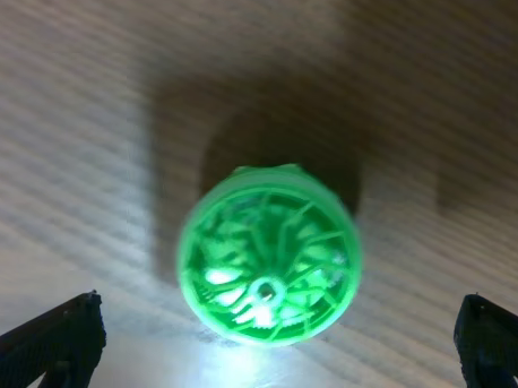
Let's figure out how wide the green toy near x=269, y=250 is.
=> 0.051 m.
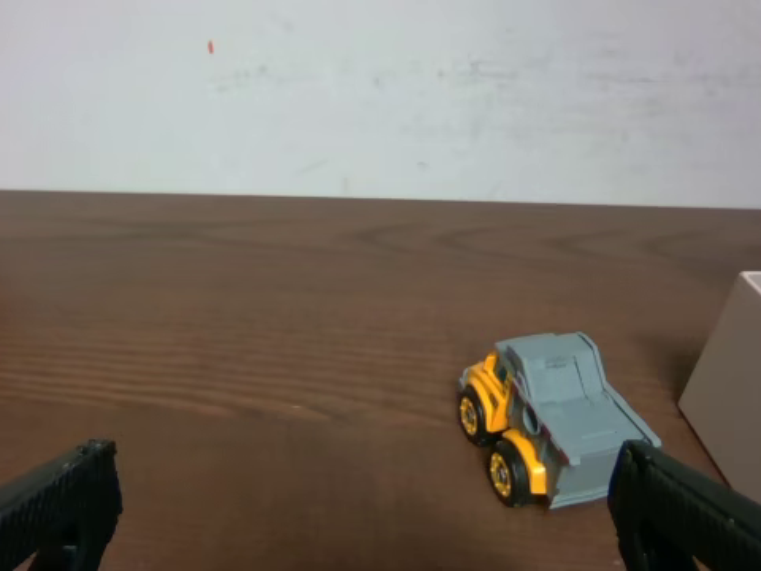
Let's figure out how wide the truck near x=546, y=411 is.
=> 0.076 m.
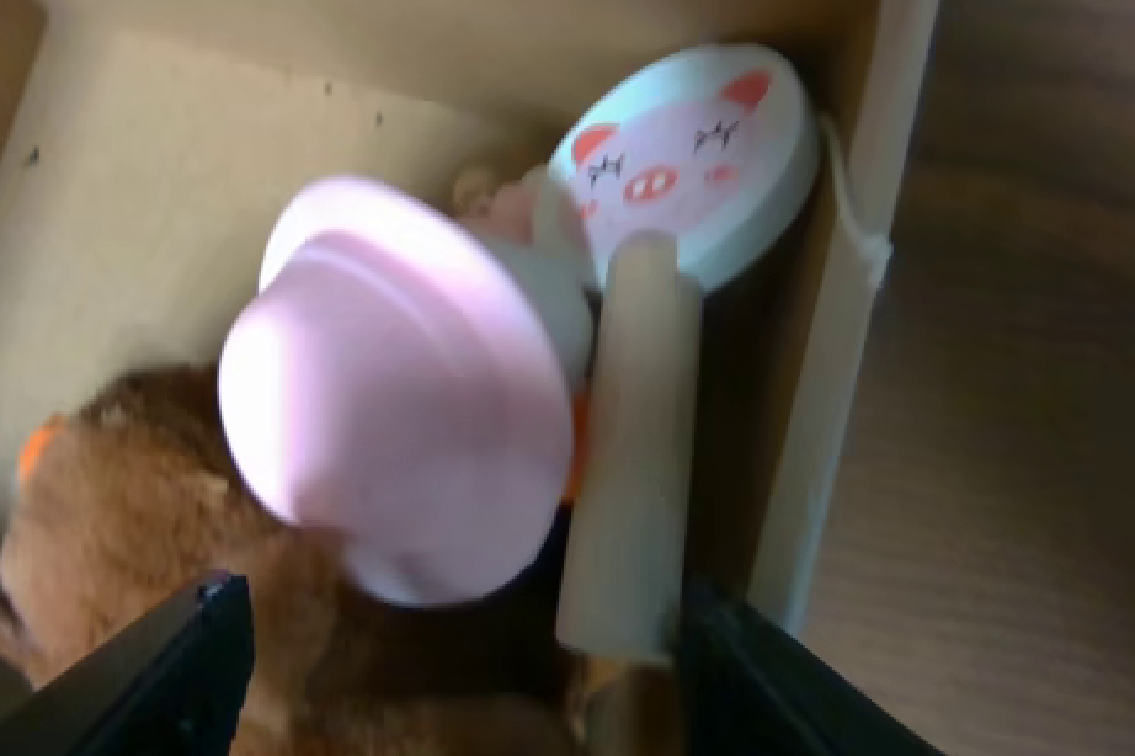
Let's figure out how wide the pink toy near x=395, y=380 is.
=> 0.052 m.
